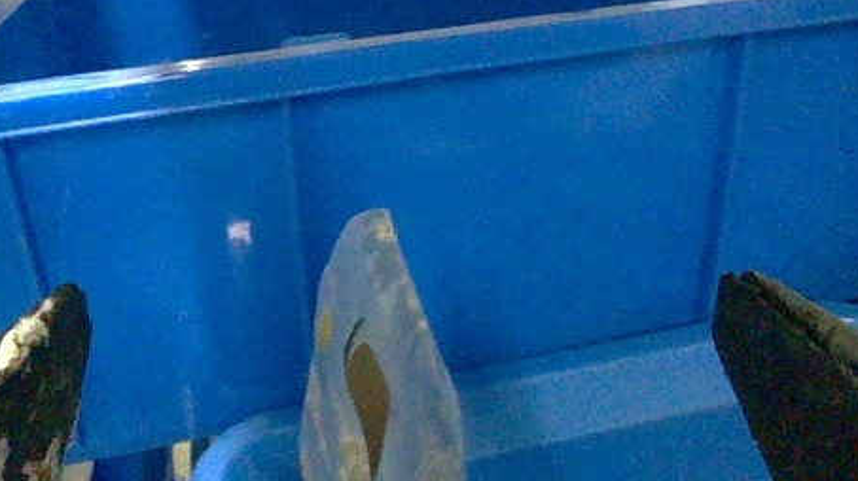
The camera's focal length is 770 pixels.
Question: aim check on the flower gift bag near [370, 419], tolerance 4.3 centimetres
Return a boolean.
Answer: false

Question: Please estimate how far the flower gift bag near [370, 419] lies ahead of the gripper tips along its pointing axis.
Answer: The fingertips would come level with the flower gift bag near [370, 419] after a forward move of 4.7 centimetres.

